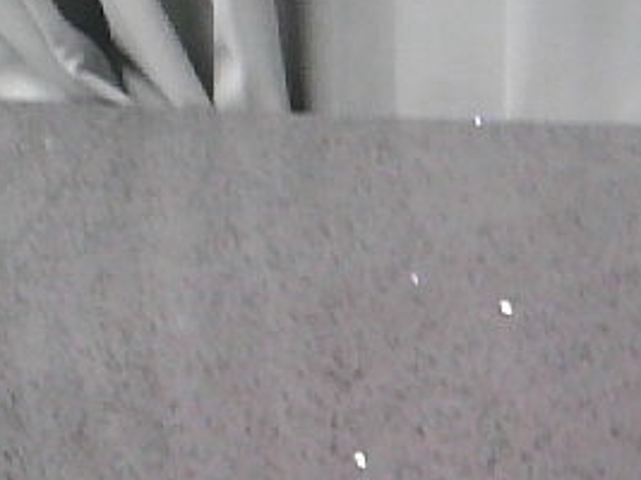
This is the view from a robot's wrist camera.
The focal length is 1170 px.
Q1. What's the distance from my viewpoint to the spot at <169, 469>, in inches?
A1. Its depth is about 15.6 in.

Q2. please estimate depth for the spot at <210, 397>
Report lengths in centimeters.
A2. 42.8 cm or so.

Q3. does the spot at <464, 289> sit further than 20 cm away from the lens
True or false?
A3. True

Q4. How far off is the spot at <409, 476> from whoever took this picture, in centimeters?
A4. It's roughly 38.2 cm from the lens.

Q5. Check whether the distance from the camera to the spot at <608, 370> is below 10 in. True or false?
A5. False

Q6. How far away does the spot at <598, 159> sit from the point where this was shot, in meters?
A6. Roughly 0.557 m from the viewpoint.

